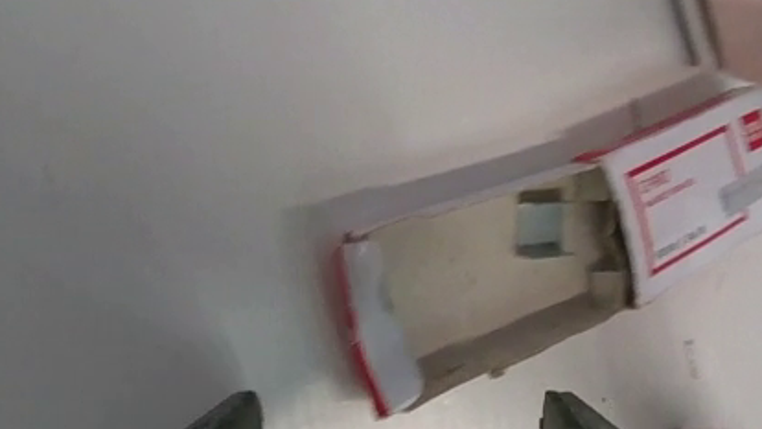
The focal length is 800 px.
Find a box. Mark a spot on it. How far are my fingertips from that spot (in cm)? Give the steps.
Where the fingertips would meet: at (398, 410), depth ~ 14.9 cm
Box: at (503, 251), depth ~ 18.5 cm
Ahead = object depth - fingertip depth = 18.5 - 14.9 = 3.6 cm
Right of the fingertips ~ 2.4 cm
Down from the fingertips ~ -3.3 cm
Distance = sqrt(ahead**2 + right**2 + down**2) = sqrt(3.6**2 + 2.4**2 + (-3.3)**2) = 5.4 cm
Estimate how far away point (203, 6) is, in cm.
13.8
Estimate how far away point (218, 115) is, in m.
0.142
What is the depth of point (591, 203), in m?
0.198
